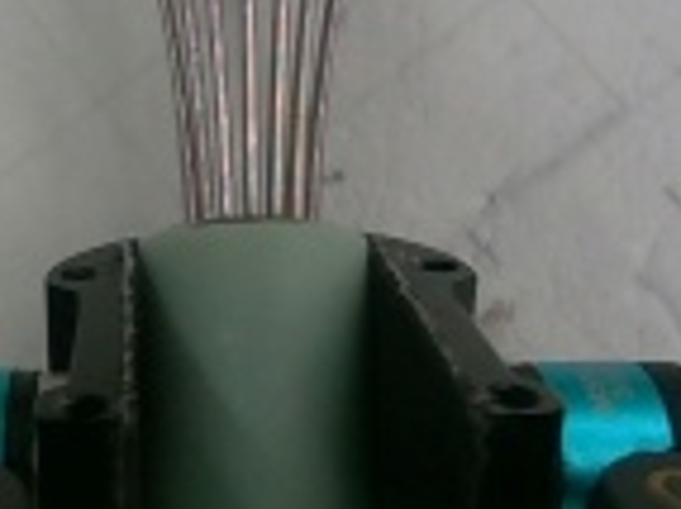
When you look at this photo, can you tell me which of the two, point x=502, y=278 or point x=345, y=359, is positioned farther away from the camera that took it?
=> Point x=502, y=278
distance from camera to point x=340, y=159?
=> Approx. 12.0 cm
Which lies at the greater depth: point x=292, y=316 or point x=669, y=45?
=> Point x=669, y=45
